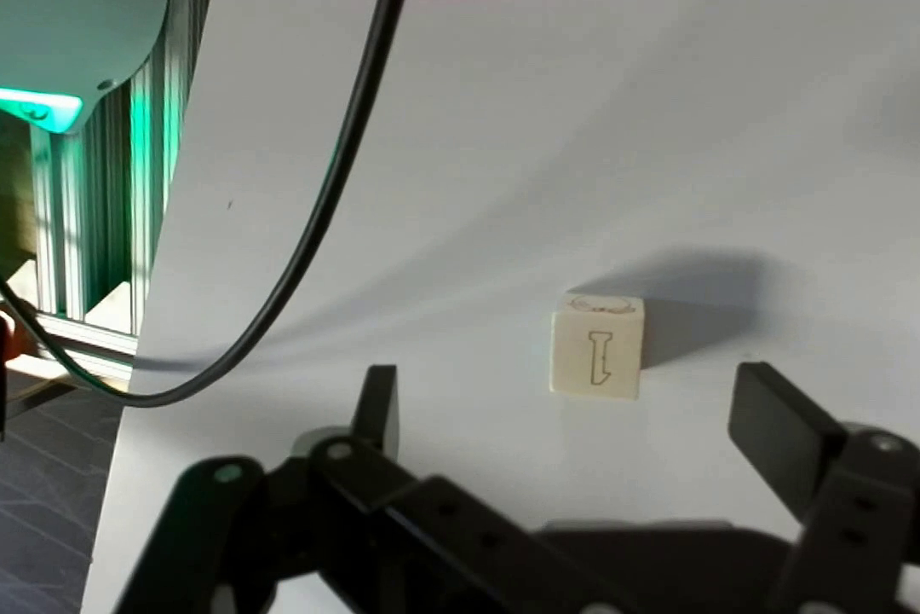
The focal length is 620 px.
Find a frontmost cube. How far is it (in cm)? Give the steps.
Location: (596, 352)
Endpoints: (594, 397), (599, 296)
Size in pixels = √((599 − 594)² + (397 − 296)²) = 101 px
Real size ≈ 3.6 cm
Depth = focal length × real size / size in pixels = 620 × 3.6 / 101 = 22.1 cm
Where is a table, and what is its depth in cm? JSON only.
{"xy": [497, 95], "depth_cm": 23.0}
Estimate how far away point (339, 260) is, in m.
0.264
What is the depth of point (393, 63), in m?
0.237
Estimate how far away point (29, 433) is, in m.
1.981
